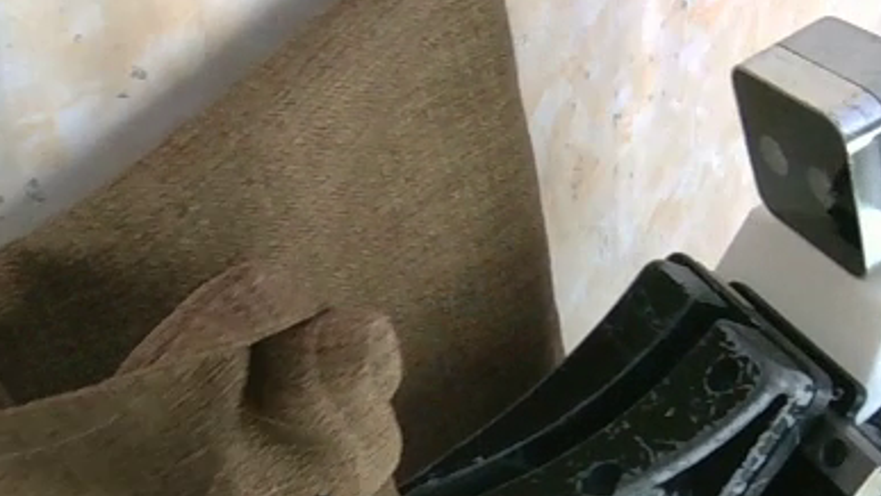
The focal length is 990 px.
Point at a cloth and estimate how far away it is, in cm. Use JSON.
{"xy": [262, 328], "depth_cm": 14.9}
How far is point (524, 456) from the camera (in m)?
0.229
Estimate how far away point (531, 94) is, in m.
0.269
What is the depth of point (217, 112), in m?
0.178
